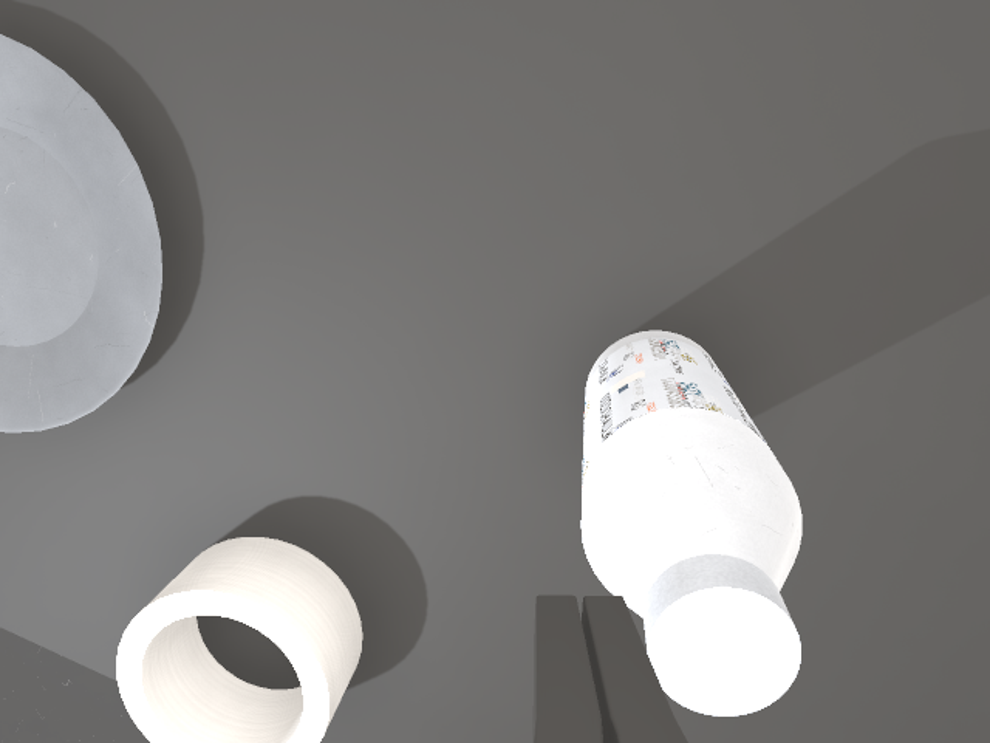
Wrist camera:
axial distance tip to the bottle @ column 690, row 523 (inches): 1.7
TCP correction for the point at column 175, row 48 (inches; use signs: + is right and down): [-5.5, -4.2]
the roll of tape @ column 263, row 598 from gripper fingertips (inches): 9.1
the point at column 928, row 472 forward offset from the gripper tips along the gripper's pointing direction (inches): 6.7
